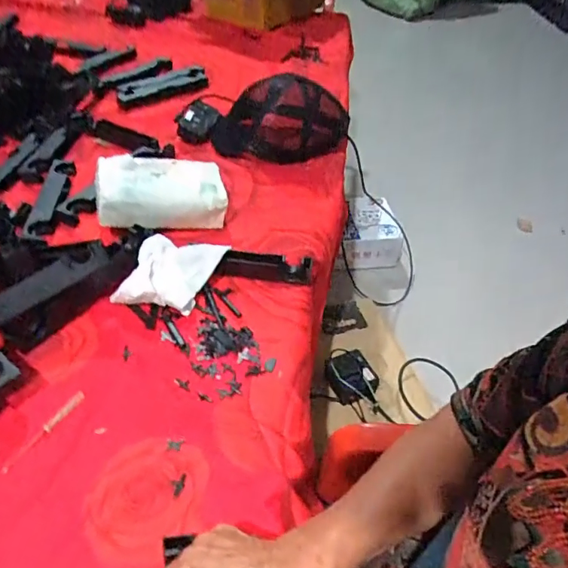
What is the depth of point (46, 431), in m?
0.437
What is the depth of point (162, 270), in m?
0.535
